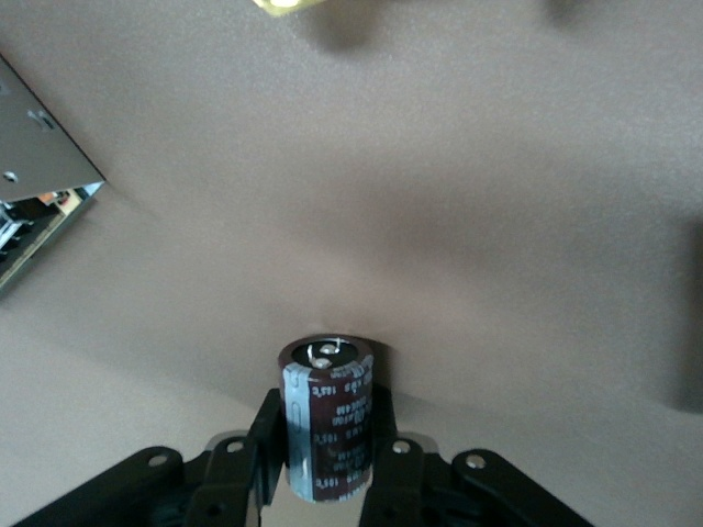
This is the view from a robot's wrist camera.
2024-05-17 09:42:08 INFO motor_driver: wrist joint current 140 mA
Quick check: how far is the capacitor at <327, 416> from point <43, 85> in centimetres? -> 14.2 cm
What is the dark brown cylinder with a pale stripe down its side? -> It is an electrolytic capacitor.
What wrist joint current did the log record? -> 140 mA
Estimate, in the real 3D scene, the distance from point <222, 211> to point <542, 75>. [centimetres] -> 10.4 cm
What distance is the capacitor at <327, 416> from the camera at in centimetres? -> 12.7 cm
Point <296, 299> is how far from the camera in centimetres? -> 14.9 cm
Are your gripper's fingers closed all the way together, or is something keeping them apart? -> They are kept apart by the object held between them.
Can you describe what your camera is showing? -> A black two-fingered gripper is holding a brown cylindrical capacitor over a plain greyish surface, with part of a metal-cased object at the left edge and a bit of something yellow-green at the top.
